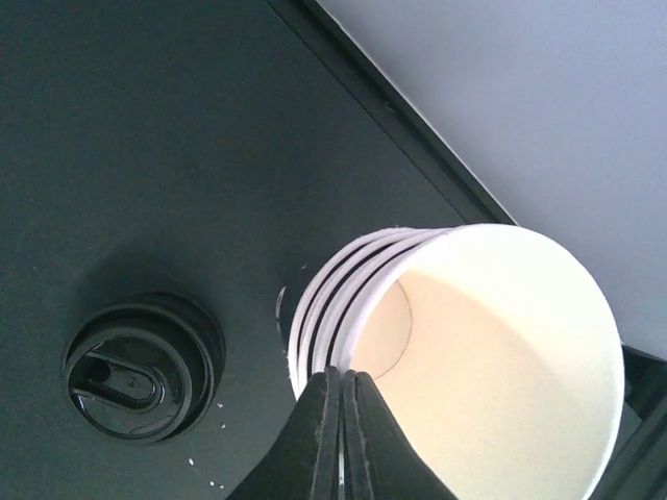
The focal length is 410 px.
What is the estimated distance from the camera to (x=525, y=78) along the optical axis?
24.5cm

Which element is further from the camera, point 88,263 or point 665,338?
point 665,338

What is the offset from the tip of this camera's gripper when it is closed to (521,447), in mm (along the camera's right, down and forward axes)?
(61, 32, 39)

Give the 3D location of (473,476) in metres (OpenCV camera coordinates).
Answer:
(0.049, 0.076, 0.136)

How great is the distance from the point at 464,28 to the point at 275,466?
0.27 metres

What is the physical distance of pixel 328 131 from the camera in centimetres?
29.5

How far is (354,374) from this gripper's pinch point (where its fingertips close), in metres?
0.009

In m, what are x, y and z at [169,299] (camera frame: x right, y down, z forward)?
(-0.099, 0.030, 0.253)

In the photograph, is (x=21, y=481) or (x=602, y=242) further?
(x=602, y=242)

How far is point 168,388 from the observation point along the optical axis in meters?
0.23

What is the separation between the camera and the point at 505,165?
316 millimetres

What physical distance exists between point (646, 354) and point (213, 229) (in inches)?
15.51

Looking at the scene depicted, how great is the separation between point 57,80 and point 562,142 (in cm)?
33.0

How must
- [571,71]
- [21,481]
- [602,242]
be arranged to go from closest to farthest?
[571,71], [21,481], [602,242]

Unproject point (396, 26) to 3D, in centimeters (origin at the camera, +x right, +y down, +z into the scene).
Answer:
(4.9, -16.2, 29.2)

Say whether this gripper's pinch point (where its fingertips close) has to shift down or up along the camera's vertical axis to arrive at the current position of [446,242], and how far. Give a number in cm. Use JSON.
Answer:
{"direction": "up", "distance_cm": 3.6}

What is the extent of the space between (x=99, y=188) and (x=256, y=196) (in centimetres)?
10.2

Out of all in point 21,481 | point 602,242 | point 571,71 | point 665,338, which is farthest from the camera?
point 665,338

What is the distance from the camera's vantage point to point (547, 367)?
5.47 inches

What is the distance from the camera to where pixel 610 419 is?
119 millimetres

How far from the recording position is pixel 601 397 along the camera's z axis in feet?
0.40

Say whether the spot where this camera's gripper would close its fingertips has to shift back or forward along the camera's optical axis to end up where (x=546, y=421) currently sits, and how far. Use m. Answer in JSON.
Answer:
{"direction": "forward", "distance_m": 0.038}

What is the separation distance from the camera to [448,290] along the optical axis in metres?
0.17

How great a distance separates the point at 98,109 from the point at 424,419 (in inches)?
10.65

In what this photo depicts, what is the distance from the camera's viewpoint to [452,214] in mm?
311

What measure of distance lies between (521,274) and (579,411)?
1.82 inches

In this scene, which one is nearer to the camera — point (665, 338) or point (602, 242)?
point (602, 242)
